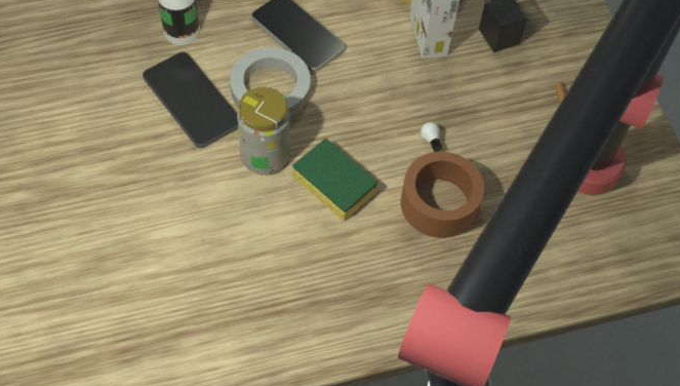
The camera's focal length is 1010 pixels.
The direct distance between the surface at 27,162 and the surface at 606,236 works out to 0.79 m.
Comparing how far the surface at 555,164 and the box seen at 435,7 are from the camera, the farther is the box seen at 435,7.
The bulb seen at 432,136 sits 1.39 m from the camera.
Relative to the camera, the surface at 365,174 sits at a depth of 1.34 m.
